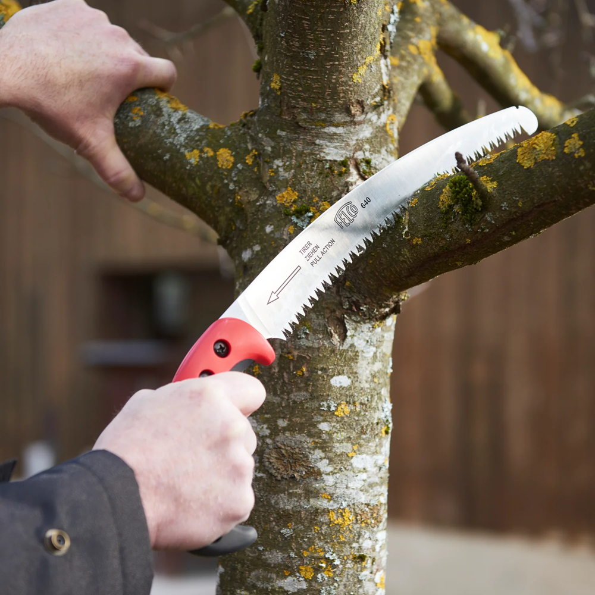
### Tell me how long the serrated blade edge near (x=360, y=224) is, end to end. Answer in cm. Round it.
25

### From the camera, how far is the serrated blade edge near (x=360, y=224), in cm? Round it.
63

